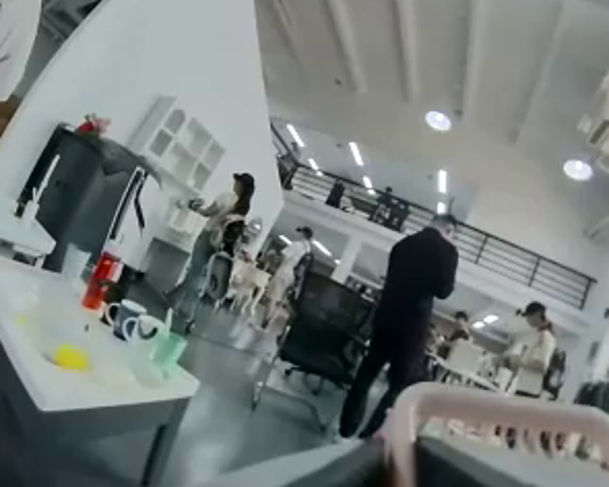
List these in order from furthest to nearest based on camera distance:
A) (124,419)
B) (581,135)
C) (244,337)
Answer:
(581,135), (244,337), (124,419)

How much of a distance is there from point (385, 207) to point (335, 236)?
1.338 metres

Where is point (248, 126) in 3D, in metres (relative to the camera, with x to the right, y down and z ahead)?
(-0.784, -1.571, 4.278)

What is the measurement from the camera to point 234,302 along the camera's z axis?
15.682 feet

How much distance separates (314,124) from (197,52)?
5.121 metres

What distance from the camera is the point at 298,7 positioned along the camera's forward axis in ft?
19.436

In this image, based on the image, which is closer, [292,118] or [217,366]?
[217,366]

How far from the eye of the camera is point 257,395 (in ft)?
6.337

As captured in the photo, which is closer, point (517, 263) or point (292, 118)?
point (517, 263)

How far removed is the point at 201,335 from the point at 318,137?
678.9 cm

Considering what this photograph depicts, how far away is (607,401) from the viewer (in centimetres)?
265.3

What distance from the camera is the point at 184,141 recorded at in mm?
3479

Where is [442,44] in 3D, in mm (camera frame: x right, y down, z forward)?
(2423, -3965, 5194)

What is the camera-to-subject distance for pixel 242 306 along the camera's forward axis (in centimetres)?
488.7

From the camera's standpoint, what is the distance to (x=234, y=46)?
352.7 cm

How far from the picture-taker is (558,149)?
5192 millimetres

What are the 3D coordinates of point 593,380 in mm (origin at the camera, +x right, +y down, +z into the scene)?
(4269, 2039, 3093)

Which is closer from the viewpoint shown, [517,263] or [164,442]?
[164,442]

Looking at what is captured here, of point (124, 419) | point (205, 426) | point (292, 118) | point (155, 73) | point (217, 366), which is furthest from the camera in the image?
point (292, 118)

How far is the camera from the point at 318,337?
2.154 metres

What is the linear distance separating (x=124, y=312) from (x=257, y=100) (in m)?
3.980

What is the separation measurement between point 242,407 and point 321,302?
0.892 meters

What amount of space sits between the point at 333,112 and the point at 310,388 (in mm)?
7059
